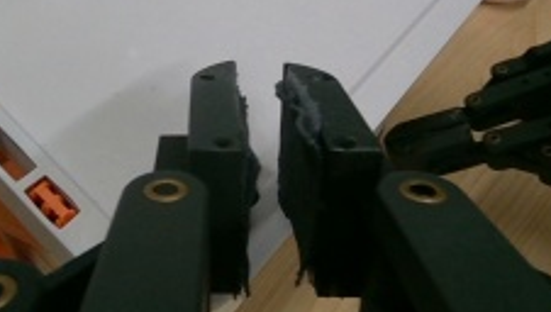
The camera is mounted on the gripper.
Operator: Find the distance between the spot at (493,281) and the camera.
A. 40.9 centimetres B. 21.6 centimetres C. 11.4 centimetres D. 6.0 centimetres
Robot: D
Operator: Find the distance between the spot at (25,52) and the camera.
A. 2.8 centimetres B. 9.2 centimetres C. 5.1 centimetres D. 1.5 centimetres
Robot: B
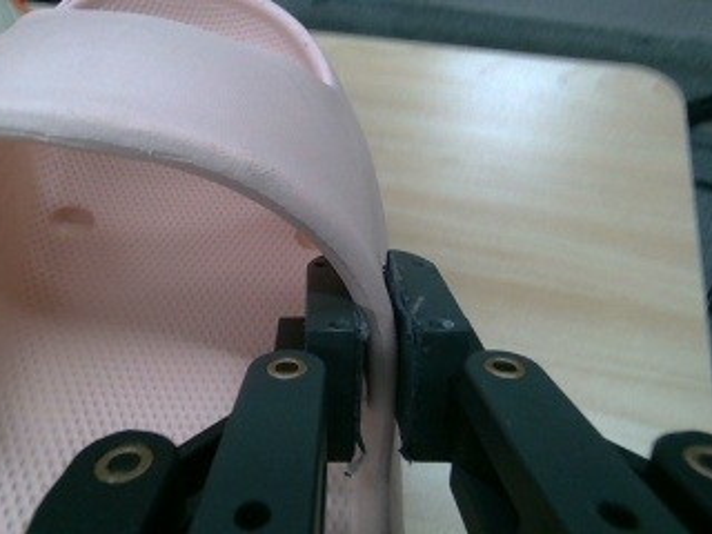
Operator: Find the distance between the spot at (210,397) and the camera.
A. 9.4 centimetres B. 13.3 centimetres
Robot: B
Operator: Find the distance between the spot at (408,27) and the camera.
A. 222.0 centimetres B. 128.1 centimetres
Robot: B
